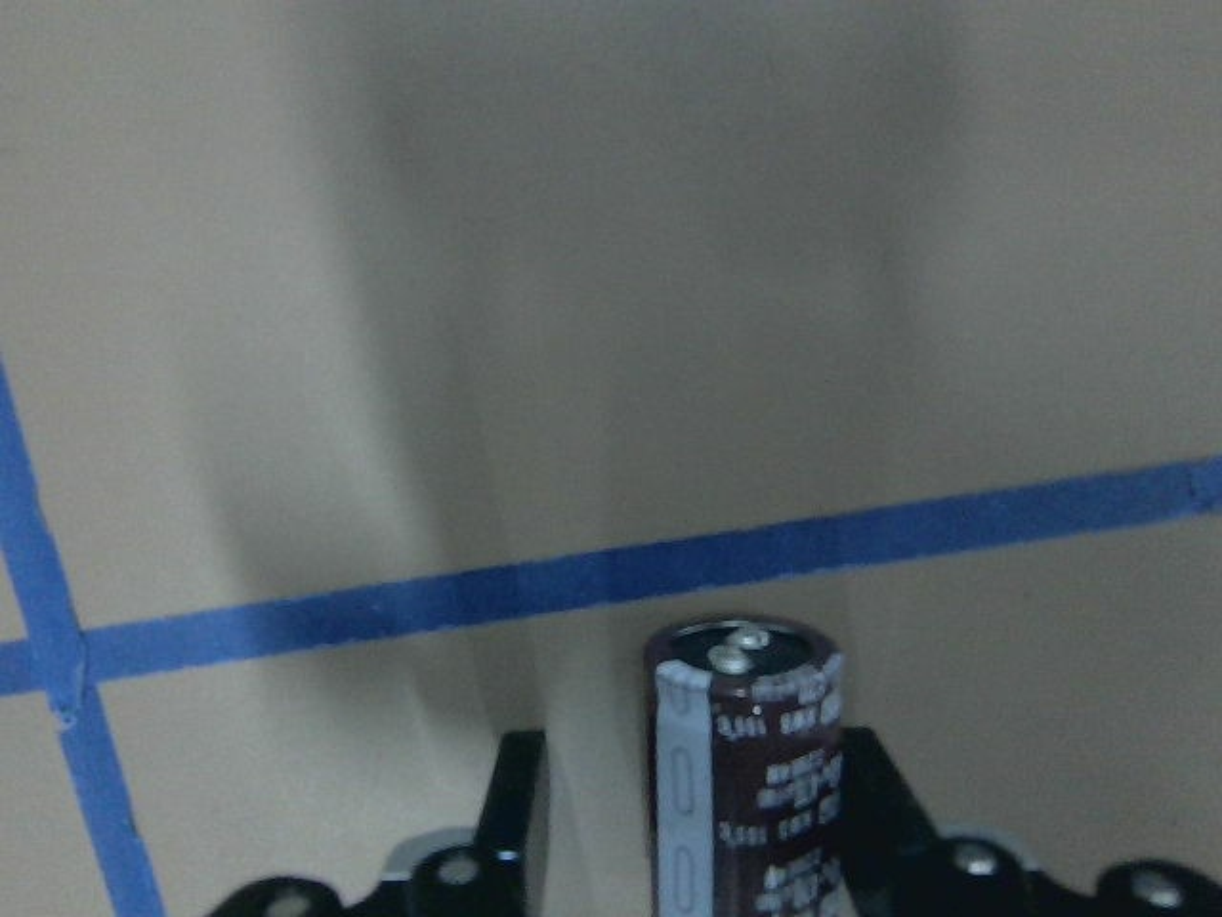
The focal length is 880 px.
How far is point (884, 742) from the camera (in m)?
0.155
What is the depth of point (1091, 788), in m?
0.156
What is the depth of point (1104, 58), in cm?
13.5
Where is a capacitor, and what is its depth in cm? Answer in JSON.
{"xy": [745, 692], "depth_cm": 12.5}
